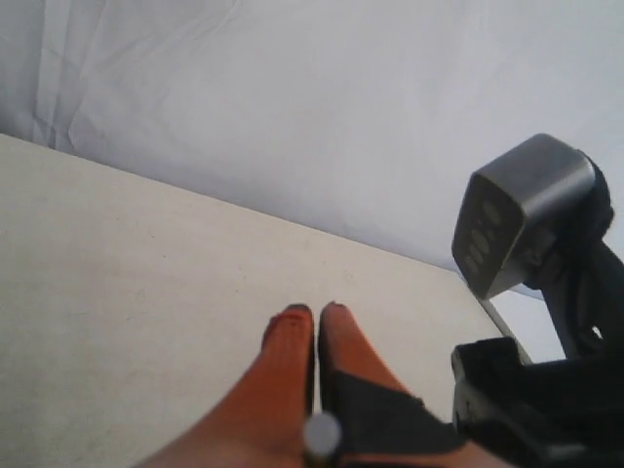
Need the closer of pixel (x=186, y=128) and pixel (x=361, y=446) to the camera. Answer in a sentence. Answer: It's pixel (x=361, y=446).
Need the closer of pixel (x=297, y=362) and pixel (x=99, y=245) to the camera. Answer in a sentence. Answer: It's pixel (x=297, y=362).
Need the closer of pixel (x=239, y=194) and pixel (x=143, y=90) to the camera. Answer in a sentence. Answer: It's pixel (x=143, y=90).
